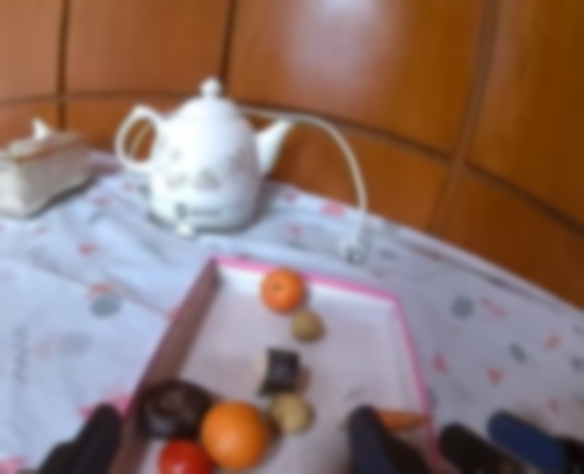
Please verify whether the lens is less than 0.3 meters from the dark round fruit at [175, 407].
yes
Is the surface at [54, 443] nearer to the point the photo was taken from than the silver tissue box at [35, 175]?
yes
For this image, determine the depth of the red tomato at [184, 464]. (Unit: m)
0.143
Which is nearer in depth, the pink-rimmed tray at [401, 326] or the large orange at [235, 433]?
large orange
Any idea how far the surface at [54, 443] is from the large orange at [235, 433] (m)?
0.118
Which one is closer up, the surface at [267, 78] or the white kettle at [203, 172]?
white kettle at [203, 172]
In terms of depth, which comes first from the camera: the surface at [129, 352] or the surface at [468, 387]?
surface at [129, 352]
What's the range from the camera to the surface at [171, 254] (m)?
0.367
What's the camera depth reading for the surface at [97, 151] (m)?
0.632
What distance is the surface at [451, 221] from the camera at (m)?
0.532
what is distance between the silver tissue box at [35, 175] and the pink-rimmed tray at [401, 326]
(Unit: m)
0.518
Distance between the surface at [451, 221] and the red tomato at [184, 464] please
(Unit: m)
0.523
